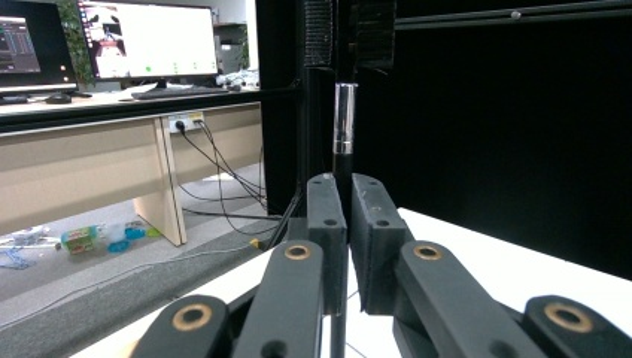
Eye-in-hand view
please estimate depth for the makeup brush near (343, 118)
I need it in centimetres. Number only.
9.9
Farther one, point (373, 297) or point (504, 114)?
point (504, 114)
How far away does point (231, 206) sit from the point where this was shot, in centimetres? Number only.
212.7
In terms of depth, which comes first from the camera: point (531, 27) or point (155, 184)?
point (531, 27)
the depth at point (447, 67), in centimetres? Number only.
101.7
